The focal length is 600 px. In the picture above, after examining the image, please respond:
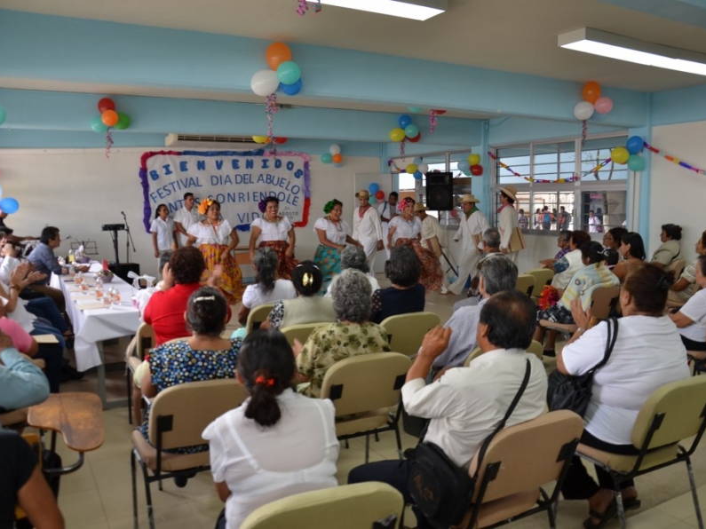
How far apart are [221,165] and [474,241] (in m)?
4.64

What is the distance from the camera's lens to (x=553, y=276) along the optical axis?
580 cm

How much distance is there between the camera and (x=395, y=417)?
2922mm

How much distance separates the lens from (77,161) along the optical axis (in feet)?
31.5

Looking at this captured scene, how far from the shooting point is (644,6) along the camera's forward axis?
3602 mm

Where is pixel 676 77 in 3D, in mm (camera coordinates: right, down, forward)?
(3526, -2039, 6473)

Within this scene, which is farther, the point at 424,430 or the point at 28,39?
the point at 28,39

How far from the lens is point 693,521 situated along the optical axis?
269cm

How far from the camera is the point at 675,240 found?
649 centimetres

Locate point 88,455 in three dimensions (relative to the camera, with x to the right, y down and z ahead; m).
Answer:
(-1.51, 1.09, 3.41)

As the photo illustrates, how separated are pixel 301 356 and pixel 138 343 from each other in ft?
4.44

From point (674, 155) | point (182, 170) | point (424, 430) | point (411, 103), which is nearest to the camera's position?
point (424, 430)

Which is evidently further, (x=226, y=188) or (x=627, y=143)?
(x=226, y=188)

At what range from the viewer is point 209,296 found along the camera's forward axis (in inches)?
95.7

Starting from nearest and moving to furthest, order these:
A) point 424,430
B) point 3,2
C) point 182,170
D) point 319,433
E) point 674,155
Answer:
point 319,433 → point 424,430 → point 3,2 → point 674,155 → point 182,170

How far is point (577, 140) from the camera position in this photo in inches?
336

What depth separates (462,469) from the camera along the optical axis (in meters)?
1.90

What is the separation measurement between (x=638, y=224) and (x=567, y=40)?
3.93 meters

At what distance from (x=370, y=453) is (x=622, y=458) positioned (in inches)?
58.8

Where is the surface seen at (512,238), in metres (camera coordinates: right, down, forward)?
(2.32, -0.38, 8.61)

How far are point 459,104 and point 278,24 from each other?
7.17 ft

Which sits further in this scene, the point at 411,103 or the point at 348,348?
the point at 411,103

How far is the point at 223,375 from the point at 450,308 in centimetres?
581
